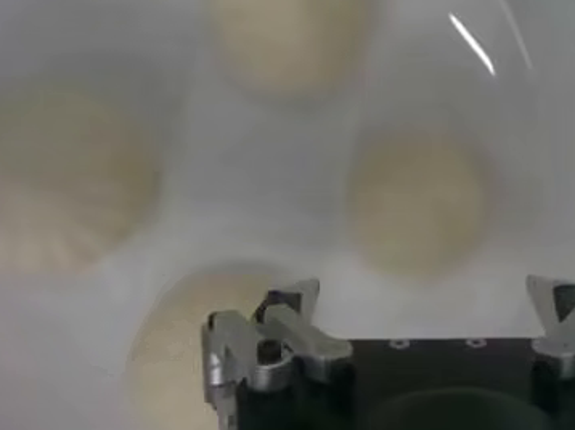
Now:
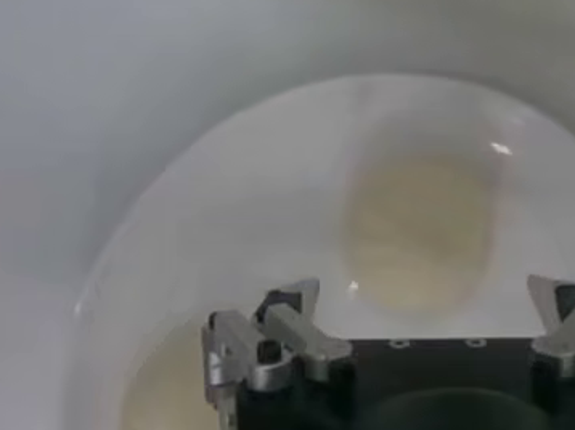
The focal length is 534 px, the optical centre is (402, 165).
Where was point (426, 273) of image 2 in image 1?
[295, 48]
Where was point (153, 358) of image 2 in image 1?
out of view
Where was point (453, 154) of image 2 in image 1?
out of view
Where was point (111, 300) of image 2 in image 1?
out of view
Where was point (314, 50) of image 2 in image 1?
out of view
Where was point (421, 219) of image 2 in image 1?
out of view
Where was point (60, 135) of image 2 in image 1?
out of view
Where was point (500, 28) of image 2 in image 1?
out of view
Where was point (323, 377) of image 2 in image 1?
on the gripper
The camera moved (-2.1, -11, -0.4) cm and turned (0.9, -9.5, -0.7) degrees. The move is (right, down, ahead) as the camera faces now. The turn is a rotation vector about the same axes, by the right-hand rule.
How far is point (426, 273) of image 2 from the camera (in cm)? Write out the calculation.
In image 1: (295, 48)
Lens distortion: small
Without the rotation = (295, 48) rotated by (-0.9, 9.5, 0.7) degrees = (386, 58)
Disparity in y = 58 - 273 = -215 px
Pixels from centre = 58 - 165 = -107 px
Depth = (focal length * move down - pixels from centre * move ahead) / disparity = (534 * (-11) - (-107) * (-0.4)) / (-215) = (-5874 - 42.8) / (-215) = -5916.8 / (-215) = 27.5 cm
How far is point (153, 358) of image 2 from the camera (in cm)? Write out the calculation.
In image 1: out of view, so can't triangulate
Depth by eye ~ 25.2 cm
